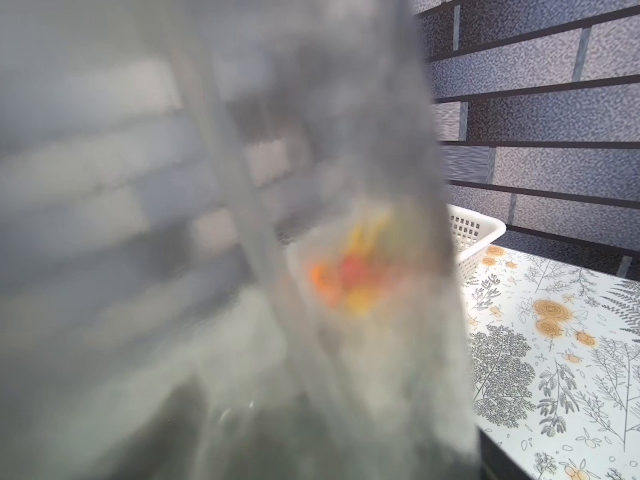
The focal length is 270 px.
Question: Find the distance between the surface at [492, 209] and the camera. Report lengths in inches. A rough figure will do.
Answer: 26 in.

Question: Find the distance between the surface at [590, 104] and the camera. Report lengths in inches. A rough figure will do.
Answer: 19 in.

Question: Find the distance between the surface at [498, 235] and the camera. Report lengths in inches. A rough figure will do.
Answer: 18 in.

